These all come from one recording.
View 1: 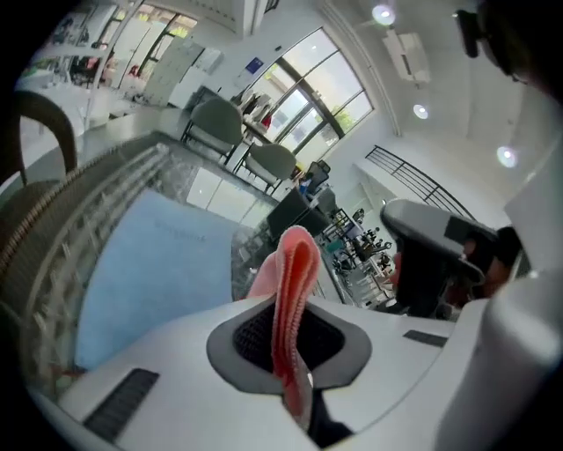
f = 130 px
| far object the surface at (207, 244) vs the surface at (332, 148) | surface at (332, 148) |
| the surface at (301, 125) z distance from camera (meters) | 3.99 |
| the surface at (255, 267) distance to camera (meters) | 0.24 |
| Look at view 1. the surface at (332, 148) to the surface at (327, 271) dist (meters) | 5.44 |
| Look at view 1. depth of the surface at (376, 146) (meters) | 4.58 |
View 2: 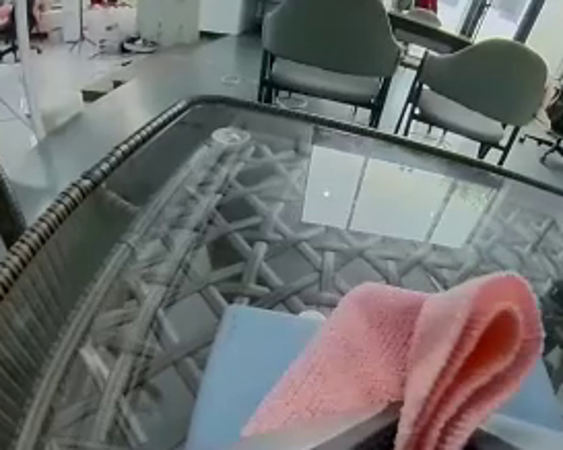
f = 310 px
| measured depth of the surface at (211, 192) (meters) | 0.23 |
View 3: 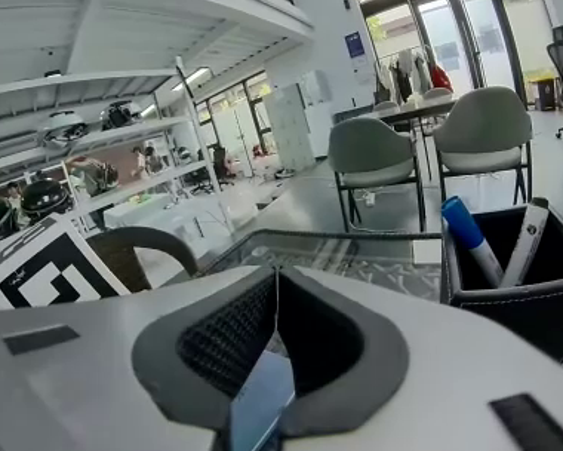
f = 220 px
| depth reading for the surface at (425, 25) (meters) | 2.61 |
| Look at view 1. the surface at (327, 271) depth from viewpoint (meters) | 0.42 |
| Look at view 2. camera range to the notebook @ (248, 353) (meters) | 0.12 |
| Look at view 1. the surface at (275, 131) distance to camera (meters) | 3.96 |
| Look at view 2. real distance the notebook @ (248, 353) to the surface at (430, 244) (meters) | 0.15 |
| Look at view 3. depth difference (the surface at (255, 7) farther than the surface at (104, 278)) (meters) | 1.95 |
